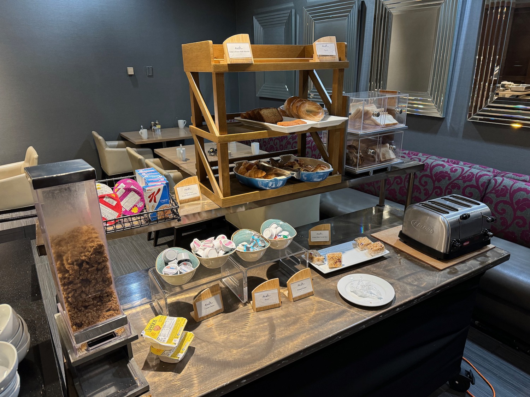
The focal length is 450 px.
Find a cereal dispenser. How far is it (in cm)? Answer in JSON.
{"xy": [77, 253], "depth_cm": 105.1}
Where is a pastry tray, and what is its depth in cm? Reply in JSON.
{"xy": [295, 128], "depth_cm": 143.8}
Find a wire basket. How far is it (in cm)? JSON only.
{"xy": [140, 215], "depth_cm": 133.9}
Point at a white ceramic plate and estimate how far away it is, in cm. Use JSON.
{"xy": [347, 257], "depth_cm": 173.7}
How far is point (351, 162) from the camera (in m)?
1.770
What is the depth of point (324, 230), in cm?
180.9
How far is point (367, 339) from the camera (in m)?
1.533
